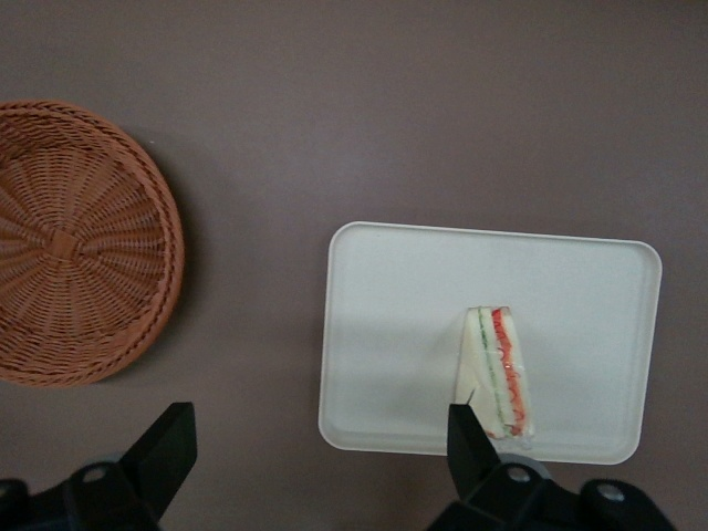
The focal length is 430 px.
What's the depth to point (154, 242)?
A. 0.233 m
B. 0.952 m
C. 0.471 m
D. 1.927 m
C.

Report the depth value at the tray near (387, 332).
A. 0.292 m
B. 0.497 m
B.

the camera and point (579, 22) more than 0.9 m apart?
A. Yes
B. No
B.

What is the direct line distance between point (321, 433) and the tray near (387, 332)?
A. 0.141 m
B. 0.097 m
A.

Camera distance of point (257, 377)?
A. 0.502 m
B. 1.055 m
A.

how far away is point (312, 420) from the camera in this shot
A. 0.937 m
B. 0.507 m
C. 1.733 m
B.

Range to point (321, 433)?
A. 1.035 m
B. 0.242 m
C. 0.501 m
C.

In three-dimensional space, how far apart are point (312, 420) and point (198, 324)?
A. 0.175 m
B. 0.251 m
A.

